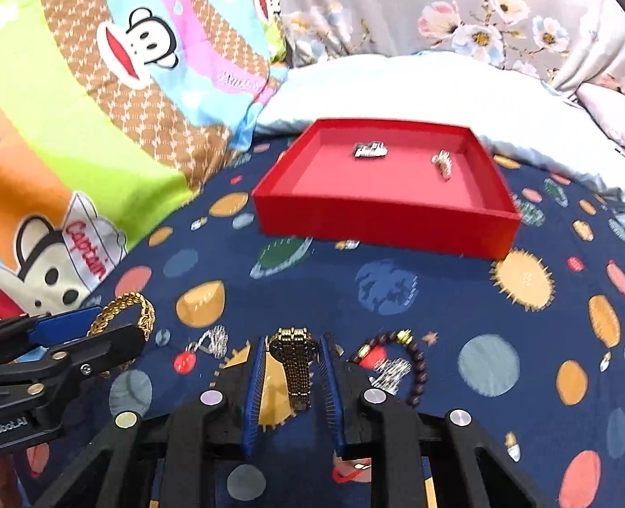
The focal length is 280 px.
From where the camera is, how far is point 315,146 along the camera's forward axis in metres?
0.407

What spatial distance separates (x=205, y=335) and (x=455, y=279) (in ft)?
0.679

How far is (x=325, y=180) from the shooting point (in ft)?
1.154

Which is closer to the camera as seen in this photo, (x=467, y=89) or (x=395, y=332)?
(x=395, y=332)

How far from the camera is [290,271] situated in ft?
0.805

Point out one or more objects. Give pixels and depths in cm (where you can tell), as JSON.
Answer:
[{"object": "silver chain", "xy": [390, 371]}, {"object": "bangle", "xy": [126, 314]}, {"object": "silver pendant", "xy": [211, 342], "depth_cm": 20.0}, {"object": "red tray", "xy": [383, 223], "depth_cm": 23.3}, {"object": "dark bead bracelet", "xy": [410, 360]}, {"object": "gold watch", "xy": [297, 364], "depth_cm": 12.7}]

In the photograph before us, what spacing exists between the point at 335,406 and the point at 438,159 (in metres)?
0.368

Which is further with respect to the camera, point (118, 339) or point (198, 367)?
point (198, 367)

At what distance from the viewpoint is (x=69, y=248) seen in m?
0.253

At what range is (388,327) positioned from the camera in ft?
0.635

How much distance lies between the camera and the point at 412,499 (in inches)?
1.55

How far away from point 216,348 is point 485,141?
18.32 inches

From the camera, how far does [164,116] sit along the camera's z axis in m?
0.400

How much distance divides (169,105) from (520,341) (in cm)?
58.7

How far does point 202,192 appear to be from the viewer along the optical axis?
0.388 m

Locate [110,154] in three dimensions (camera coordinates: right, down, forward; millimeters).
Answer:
(-276, -146, 304)

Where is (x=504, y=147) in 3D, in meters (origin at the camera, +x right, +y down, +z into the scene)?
(0.310, -0.175, 0.355)
